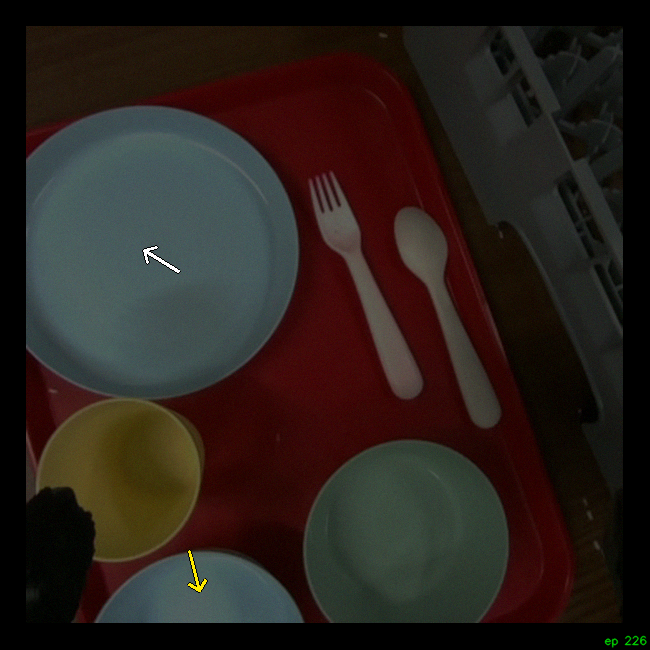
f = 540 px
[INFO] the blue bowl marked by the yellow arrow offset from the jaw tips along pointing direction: 6.0 inches
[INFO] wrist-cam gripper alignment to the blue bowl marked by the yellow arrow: Left by 3.6 inches, then down by 8.6 inches
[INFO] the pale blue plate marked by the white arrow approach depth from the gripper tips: 10.3 inches
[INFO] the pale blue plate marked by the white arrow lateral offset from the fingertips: Left by 5.2 inches
